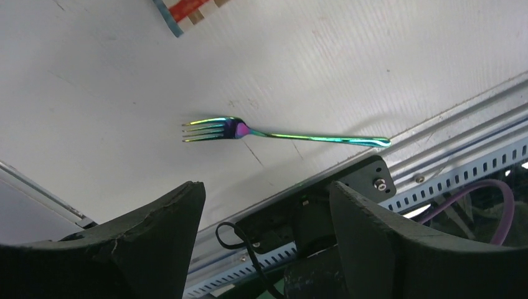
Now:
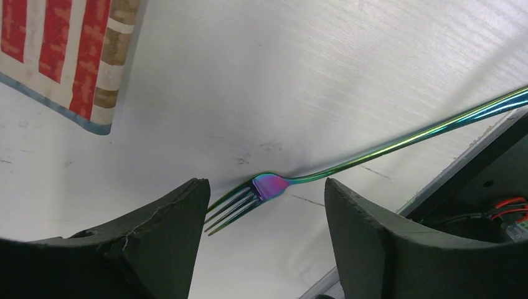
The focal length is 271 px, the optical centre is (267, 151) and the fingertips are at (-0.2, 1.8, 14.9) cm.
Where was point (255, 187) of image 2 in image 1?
[227, 125]
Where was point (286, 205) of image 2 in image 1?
[236, 148]
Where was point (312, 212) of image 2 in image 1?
[249, 162]
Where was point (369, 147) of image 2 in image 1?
[303, 132]
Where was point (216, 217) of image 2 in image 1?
[195, 132]
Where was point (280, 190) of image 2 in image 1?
[240, 135]
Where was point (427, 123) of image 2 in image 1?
[336, 134]
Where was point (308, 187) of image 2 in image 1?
[257, 140]
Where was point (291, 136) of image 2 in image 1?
[268, 102]
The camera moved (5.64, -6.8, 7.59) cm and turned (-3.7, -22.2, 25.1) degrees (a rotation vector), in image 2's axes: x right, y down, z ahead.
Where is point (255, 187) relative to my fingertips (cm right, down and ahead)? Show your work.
Match in image 1: (227, 125)
Lens distortion: small
With the camera's turn undone = (227, 125) rotated by (3.7, 22.2, -25.1) degrees = (319, 104)
Disparity in y = 104 - 187 = -83 px
Pixels from centre = 104 - 151 = -47 px
Depth = (focal length · move down - pixels from centre · move ahead) / disparity = (271 · (-6.8) - (-47) · 7.59) / (-83) = (-1842.8 - (-356.73)) / (-83) = -1486.07 / (-83) = 17.9 cm
Right of the camera = (x - centre x) · depth / focal length = (255 - 267) · 17.9 / 271 = -0.8 cm
Down from the camera = (y - centre y) · depth / focal length = (187 - 151) · 17.9 / 271 = 2.4 cm
From the fingertips = (right, down, depth) - fingertips = (-0.8, 2.4, 17.9) - (-0.2, 1.8, 14.9) = (-0.6, 0.6, 3.0) cm
Would closing now pinch that exact spot? no
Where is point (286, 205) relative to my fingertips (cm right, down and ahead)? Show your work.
Match in image 1: (236, 148)
Lens distortion: small
With the camera's turn undone = (236, 148) rotated by (3.7, 22.2, -25.1) degrees = (337, 121)
Disparity in y = 121 - 205 = -84 px
Pixels from centre = 121 - 151 = -30 px
Depth = (focal length · move down - pixels from centre · move ahead) / disparity = (271 · (-6.8) - (-30) · 7.59) / (-84) = (-1842.8 - (-227.7)) / (-84) = -1615.1 / (-84) = 19.2 cm
Right of the camera = (x - centre x) · depth / focal length = (286 - 267) · 19.2 / 271 = 1.3 cm
Down from the camera = (y - centre y) · depth / focal length = (205 - 151) · 19.2 / 271 = 3.8 cm
From the fingertips = (right, down, depth) - fingertips = (1.3, 3.8, 19.2) - (-0.2, 1.8, 14.9) = (1.5, 2.0, 4.3) cm
Would closing now pinch that exact spot? no
